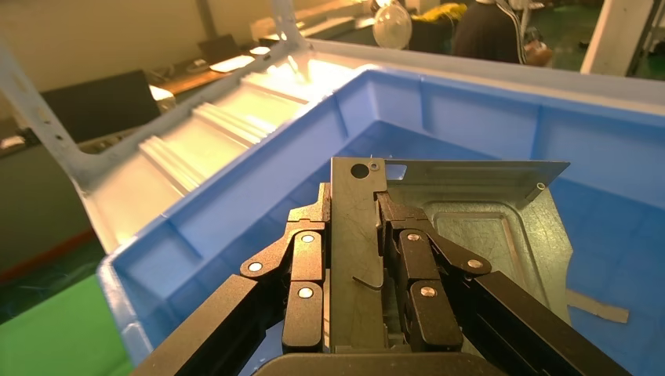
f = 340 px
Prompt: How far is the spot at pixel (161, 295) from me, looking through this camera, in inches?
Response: 11.6

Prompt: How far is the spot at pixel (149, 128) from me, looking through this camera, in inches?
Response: 23.1

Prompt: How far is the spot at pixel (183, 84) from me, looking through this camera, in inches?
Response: 86.3

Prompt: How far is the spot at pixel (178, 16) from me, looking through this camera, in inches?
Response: 96.4

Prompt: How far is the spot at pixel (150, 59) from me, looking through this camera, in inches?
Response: 96.0

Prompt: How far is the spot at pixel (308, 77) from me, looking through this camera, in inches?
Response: 23.7

